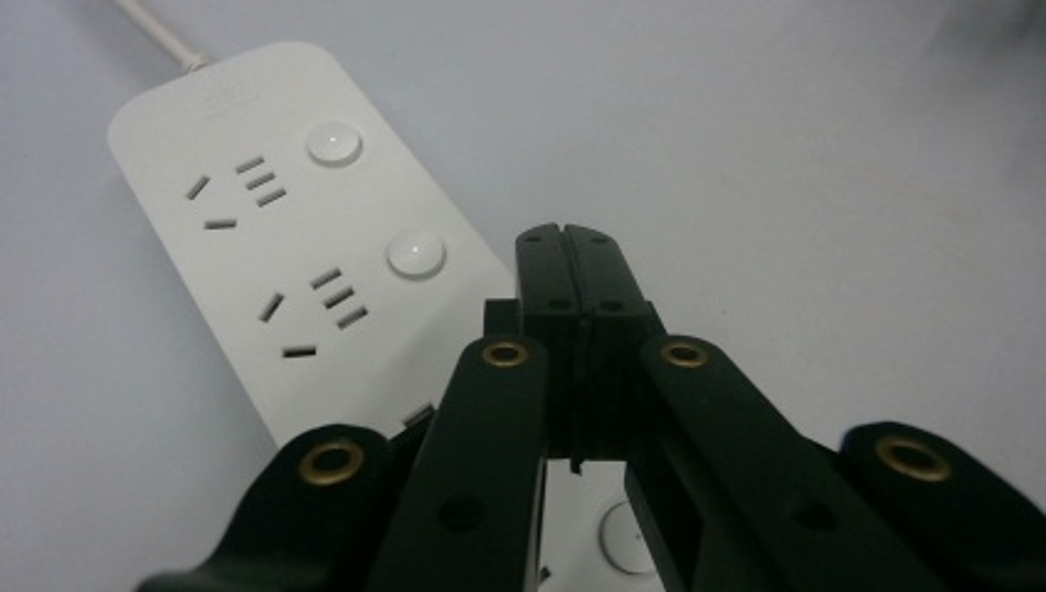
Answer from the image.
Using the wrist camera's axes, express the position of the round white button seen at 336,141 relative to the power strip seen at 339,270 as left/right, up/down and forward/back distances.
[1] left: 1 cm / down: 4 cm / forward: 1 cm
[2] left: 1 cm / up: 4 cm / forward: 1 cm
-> [2] left: 1 cm / up: 4 cm / forward: 1 cm
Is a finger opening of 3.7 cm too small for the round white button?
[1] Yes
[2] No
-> [2] No
